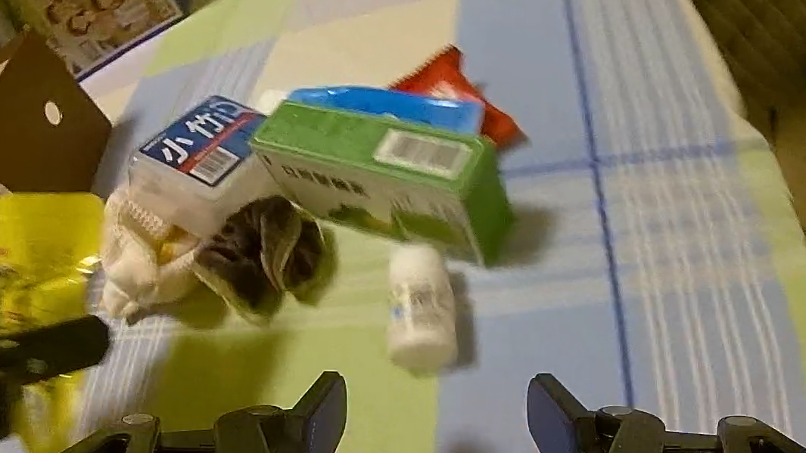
> Does the bottle at pixel (421,336) come in wider than 4.5 cm?
no
> In the picture, does the path from the yellow packet at pixel (43,240) to the bottle at pixel (421,336) go down or up?
down
> Taking the bottle at pixel (421,336) as the starting point, is the brown cardboard box at pixel (14,124) up or down in the frame?
up
> Toward the yellow packet at pixel (43,240): does the brown cardboard box at pixel (14,124) go closer to the camera or farther from the camera?
closer
